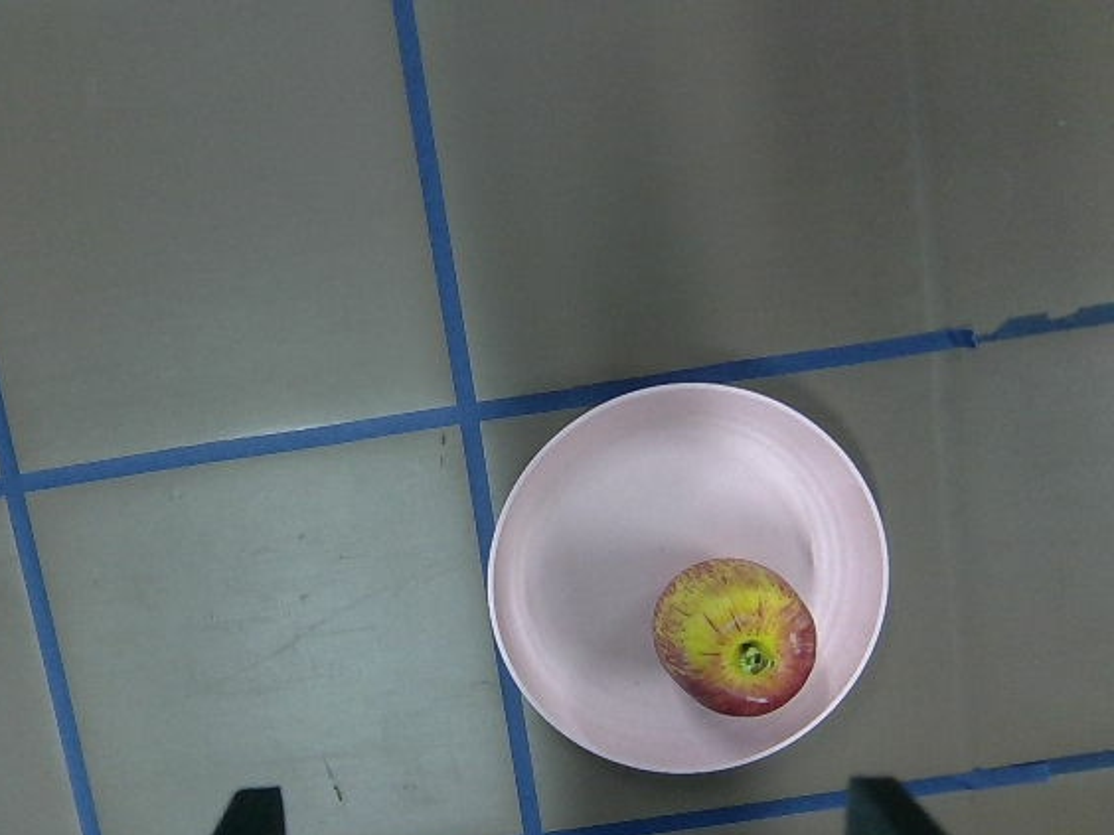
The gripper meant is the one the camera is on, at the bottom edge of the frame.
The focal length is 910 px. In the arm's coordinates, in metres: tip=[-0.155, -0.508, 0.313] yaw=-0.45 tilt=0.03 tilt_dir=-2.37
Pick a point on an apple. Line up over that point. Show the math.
Apple: pixel (733, 630)
Where the gripper would land: (519, 511)
Gap right in the picture ≈ 0.095 m
Gap up in the picture ≈ -0.047 m
Picture right, in the arm's axes = (cos(yaw), sin(yaw)) = (cos(-0.45), sin(-0.45)) = (0.900, -0.435)
Picture up, in the arm's axes = (-sin(yaw), cos(yaw)) = (0.435, 0.900)
Move = gap right × picture right + gap up × picture up = 0.095 × (0.900, -0.435) + (-0.047) × (0.435, 0.900) = (0.065, -0.084) m
Target = tip + move = (-0.155, -0.508) + (0.065, -0.084) = (-0.090, -0.592) m
Distance to move = √(0.065² + (-0.084)²) = 0.106 m
Lined up before the move (within 0.02 m)? 0.106 ≥ 0.02, so no
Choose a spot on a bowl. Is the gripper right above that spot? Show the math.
Bowl: pixel (668, 478)
Where the gripper would land: (519, 511)
Gap right in the picture ≈ 0.077 m
Gap up in the picture ≈ 0.013 m
Picture right, in the arm's axes = (cos(yaw), sin(yaw)) = (cos(-0.45), sin(-0.45)) = (0.900, -0.435)
Picture up, in the arm's axes = (-sin(yaw), cos(yaw)) = (0.435, 0.900)
Move = gap right × picture right + gap up × picture up = 0.077 × (0.900, -0.435) + 0.013 × (0.435, 0.900) = (0.075, -0.022) m
Target = tip + move = (-0.155, -0.508) + (0.075, -0.022) = (-0.080, -0.530) m
Distance to move = √(0.075² + (-0.022)²) = 0.078 m
Lined up (within 0.02 m)? 0.078 ≥ 0.02, so no
